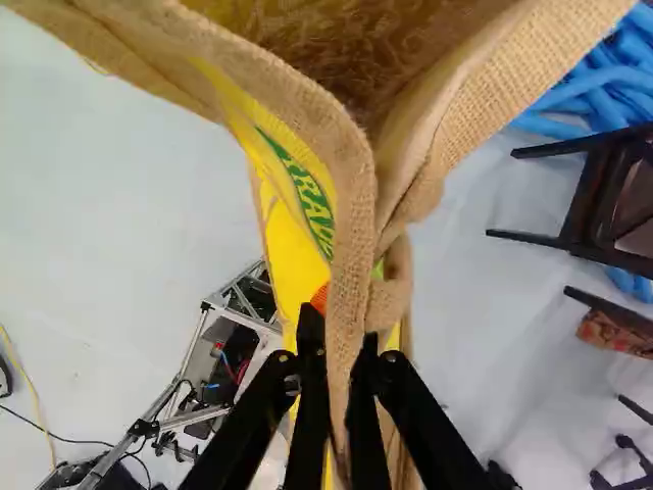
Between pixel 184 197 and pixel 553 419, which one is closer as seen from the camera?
pixel 184 197

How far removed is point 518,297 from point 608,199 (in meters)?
0.634

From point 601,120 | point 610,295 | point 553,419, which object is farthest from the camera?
point 553,419

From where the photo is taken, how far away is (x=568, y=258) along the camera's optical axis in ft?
3.693

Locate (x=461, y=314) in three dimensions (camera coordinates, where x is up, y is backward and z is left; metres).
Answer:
(-0.291, -1.196, -0.618)

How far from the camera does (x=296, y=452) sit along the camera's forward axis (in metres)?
0.086

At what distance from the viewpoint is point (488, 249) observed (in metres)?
1.123

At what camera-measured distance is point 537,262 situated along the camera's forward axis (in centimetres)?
113.4

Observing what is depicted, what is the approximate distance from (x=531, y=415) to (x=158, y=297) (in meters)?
2.067

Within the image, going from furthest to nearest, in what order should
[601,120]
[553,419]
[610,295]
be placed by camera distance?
[553,419] → [610,295] → [601,120]

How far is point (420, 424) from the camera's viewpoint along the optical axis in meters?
0.095

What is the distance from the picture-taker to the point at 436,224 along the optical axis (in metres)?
1.103

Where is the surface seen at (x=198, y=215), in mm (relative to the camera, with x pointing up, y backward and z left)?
(183, -1132, 633)

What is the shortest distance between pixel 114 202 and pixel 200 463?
57.93 inches

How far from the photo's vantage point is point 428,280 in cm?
116.3

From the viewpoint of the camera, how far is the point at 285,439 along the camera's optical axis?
1.599 feet

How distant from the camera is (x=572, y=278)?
3.769 ft

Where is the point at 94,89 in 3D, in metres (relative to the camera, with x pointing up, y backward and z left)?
(0.723, -1.026, 1.047)

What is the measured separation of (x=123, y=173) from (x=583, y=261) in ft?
7.089

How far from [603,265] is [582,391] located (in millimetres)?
703

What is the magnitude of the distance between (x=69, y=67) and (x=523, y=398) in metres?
2.698

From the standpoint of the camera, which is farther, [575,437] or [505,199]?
[575,437]

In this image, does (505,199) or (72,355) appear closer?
(505,199)
